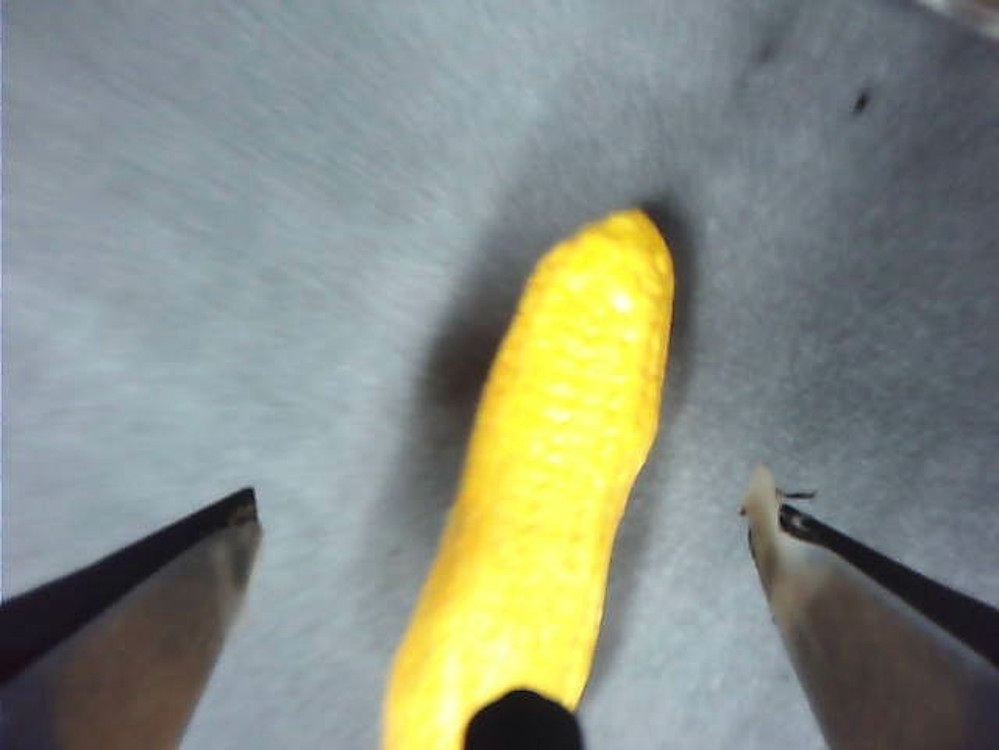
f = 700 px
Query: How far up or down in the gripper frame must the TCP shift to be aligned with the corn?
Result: 3 millimeters up.
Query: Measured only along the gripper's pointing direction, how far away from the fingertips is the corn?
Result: 8 millimeters.
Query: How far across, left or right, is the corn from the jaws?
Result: 9 millimeters to the right.
